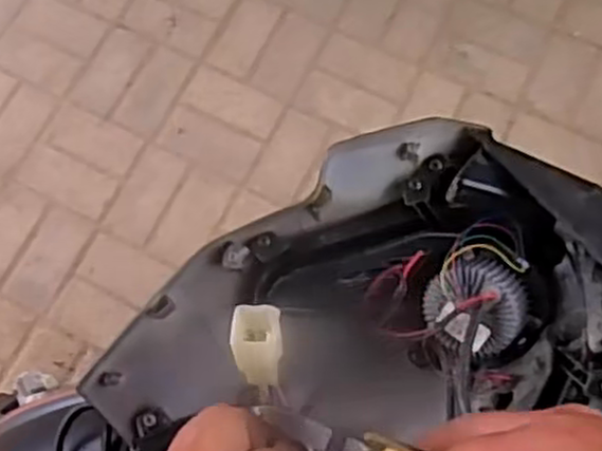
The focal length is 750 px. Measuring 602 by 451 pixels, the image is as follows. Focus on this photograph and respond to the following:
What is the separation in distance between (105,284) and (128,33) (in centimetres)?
51.1

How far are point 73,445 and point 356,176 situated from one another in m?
0.300

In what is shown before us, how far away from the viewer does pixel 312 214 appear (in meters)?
0.508

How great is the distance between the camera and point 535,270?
520mm

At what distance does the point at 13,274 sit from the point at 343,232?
0.957m

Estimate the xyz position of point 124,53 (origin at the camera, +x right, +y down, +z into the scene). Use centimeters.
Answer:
(-35.1, -34.1, 144.1)

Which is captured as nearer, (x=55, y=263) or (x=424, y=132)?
(x=424, y=132)

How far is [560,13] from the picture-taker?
1573 mm

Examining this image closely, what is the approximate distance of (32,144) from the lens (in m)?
1.363

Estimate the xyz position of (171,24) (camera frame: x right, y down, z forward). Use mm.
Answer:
(-261, -402, 1467)

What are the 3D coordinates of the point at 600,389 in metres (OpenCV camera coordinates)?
(0.171, 0.095, 0.474)

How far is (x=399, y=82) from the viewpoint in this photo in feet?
4.880

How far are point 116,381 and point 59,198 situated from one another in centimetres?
91.7

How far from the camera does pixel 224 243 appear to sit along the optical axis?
19.76 inches

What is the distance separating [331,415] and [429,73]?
1090mm

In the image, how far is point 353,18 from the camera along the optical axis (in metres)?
1.513

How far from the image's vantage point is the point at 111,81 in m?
1.419

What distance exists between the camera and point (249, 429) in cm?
29.4

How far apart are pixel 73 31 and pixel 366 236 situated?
1.113 meters
